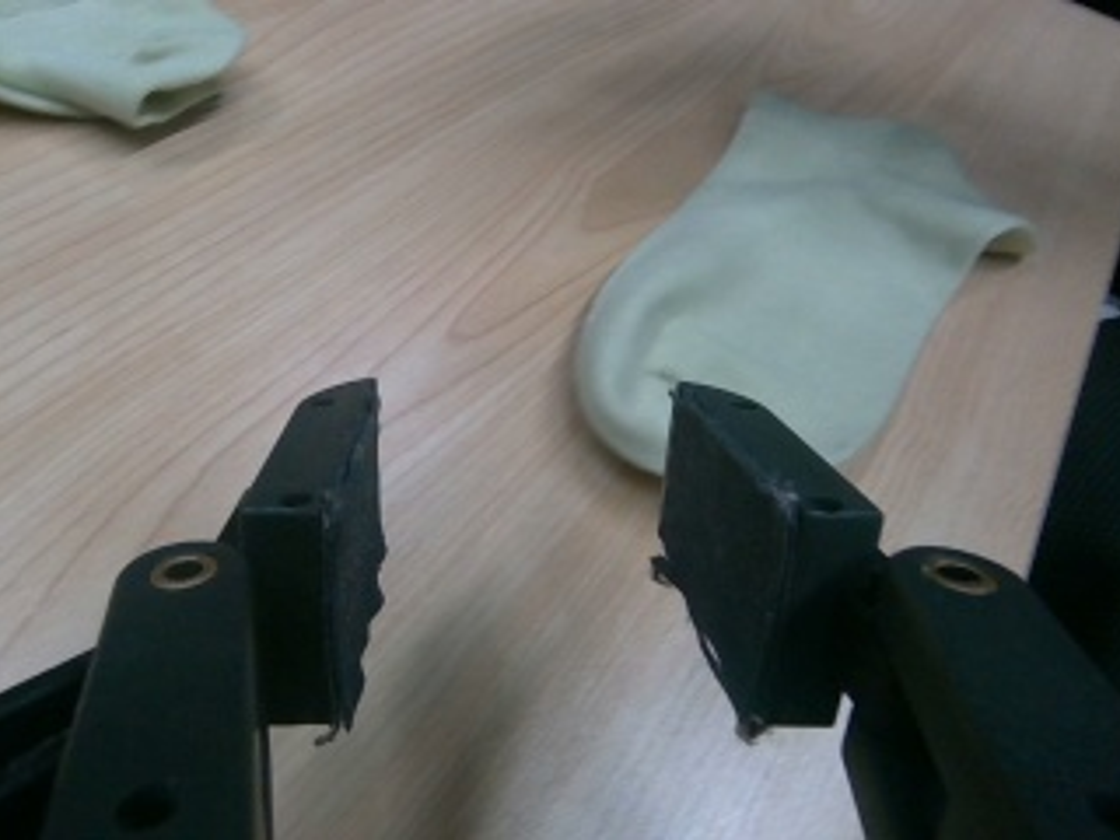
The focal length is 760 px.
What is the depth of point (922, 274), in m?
0.21
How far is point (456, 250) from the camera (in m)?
0.19
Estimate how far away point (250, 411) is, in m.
0.15
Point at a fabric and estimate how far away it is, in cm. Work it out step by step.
Position in the image: (778, 295)
Edge pixels: (677, 212), (895, 394)
Size in pixels = sqrt((895 - 677)**2 + (394 - 212)**2) = 284 px
Physical size ~ 7.5 cm
Distance = focal length * physical size / size in pixels = 760 * 7.5 / 284 = 20.1 cm
